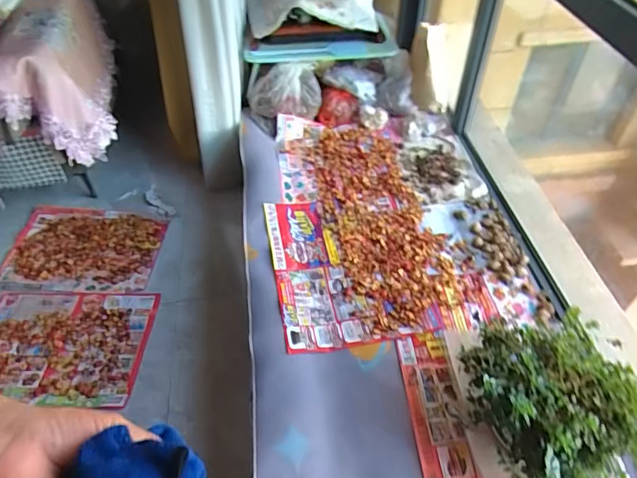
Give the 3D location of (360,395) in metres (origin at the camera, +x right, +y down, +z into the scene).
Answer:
(0.101, 0.374, 1.137)

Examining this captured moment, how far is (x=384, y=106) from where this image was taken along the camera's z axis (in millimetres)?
1879

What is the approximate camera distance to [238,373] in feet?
4.781

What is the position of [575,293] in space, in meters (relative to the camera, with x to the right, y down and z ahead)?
(0.735, 0.155, 1.355)

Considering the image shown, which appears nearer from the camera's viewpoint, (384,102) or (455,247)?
(455,247)

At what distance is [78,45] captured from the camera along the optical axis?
210.3 centimetres

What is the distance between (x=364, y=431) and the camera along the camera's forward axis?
108.1 cm

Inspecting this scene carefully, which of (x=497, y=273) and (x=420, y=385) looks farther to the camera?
(x=497, y=273)

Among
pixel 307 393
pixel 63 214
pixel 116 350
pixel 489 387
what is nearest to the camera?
pixel 489 387

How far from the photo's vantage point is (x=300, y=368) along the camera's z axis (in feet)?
3.859

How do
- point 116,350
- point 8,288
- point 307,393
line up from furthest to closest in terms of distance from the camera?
point 8,288, point 116,350, point 307,393

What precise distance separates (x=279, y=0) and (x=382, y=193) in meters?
0.962

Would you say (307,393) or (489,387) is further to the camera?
(307,393)

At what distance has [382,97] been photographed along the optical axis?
1888mm

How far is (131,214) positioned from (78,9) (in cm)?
102.1

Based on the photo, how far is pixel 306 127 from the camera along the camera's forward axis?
6.145 feet

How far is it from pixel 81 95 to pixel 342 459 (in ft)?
5.327

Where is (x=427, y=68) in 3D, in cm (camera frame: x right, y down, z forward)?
(43.4, -67.5, 188.3)

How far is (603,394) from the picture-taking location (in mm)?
946

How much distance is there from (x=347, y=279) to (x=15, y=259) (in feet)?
4.720

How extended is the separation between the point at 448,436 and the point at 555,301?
1.637 feet

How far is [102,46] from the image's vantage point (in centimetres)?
242.1

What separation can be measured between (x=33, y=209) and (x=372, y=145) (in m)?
1.527
